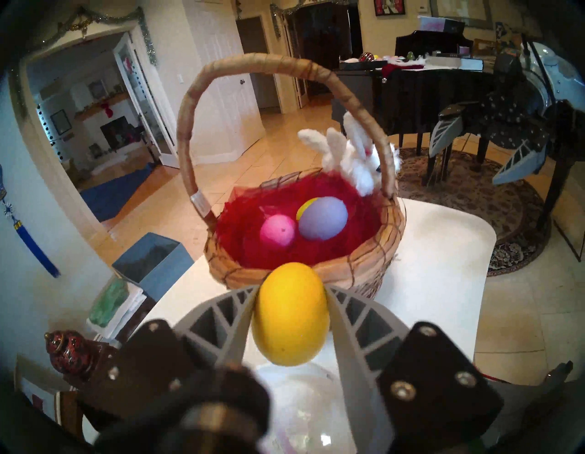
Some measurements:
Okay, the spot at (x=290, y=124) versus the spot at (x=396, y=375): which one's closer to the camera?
the spot at (x=396, y=375)

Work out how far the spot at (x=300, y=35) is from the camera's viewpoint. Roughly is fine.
about 367 centimeters

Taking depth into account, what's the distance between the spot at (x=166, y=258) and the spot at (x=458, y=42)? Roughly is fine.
about 224 centimeters

